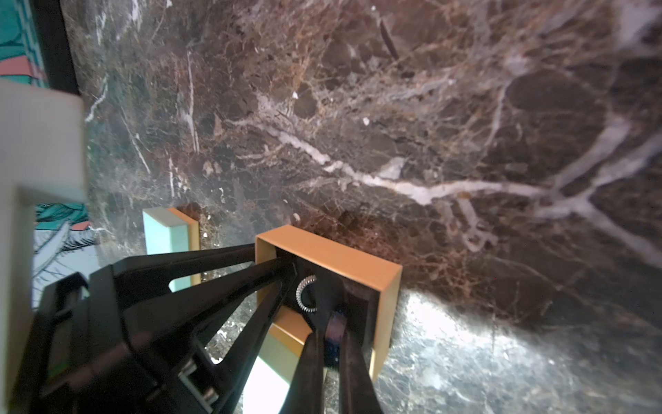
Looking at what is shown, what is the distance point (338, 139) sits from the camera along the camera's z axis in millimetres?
119

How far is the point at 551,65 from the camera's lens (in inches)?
2.85

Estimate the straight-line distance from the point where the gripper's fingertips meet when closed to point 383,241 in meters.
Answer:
0.050

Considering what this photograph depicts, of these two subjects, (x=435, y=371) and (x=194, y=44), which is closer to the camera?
(x=435, y=371)

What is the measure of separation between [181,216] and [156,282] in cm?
12.1

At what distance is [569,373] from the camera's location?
0.083 m

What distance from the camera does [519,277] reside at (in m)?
0.087

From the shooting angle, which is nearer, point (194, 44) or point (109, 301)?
point (109, 301)

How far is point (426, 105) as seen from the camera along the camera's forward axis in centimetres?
9.4

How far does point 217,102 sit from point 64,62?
0.385 m

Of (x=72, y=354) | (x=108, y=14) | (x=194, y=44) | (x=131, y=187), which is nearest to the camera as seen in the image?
(x=72, y=354)

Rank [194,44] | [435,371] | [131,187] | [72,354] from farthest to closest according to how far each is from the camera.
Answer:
[131,187] → [194,44] → [435,371] → [72,354]

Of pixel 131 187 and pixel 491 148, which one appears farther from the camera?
pixel 131 187

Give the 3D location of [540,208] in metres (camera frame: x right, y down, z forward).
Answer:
(0.073, -0.001, 0.080)

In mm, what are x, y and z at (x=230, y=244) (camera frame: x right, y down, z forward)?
(-81, 25, 194)

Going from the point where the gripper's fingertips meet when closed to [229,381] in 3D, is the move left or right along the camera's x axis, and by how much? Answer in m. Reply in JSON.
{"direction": "left", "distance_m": 0.047}

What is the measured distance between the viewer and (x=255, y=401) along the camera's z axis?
16.1 centimetres

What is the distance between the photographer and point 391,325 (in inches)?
4.68

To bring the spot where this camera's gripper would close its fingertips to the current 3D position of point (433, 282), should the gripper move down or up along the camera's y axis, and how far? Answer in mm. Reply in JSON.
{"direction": "up", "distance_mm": 21}

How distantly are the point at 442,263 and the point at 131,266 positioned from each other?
0.149 m

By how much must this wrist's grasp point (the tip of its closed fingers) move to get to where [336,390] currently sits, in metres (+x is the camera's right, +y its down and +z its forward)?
(0.005, 0.059, 0.058)

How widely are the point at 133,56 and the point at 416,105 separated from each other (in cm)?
29.1

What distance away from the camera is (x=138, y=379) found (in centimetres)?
7.6

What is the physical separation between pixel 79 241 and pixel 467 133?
0.771 m

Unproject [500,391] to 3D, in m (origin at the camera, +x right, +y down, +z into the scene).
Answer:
(0.073, 0.070, 0.097)

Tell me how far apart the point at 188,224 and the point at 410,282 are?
0.192m

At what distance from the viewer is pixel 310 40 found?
118mm
